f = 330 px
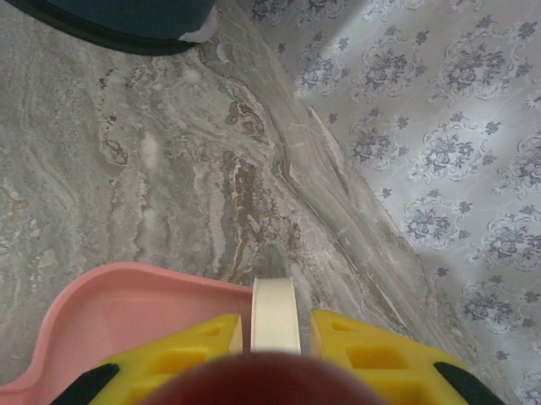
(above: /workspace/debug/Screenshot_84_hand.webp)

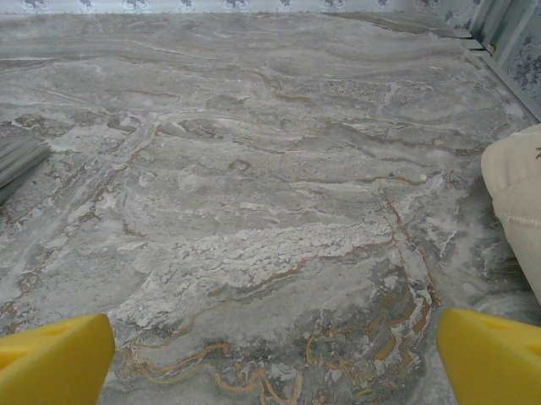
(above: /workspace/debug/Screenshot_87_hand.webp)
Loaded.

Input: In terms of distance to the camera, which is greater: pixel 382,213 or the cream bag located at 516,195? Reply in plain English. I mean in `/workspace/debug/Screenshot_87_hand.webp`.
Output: Of pixel 382,213 and the cream bag located at 516,195, the one sitting further away is pixel 382,213.
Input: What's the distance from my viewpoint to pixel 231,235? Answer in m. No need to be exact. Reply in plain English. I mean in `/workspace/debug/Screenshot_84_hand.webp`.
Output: Seen from the camera, pixel 231,235 lies at a depth of 0.25 metres.
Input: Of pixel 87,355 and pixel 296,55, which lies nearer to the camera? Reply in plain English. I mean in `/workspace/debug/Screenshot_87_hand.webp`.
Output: Comparing how far pixel 87,355 and pixel 296,55 are from the camera, the nearer is pixel 87,355.
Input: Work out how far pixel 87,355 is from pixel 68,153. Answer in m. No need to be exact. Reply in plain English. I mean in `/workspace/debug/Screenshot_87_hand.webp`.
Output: The direct distance between pixel 87,355 and pixel 68,153 works out to 0.20 metres.
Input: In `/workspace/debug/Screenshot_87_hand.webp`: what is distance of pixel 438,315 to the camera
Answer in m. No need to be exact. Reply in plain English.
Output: In camera coordinates, pixel 438,315 has a depth of 0.16 metres.
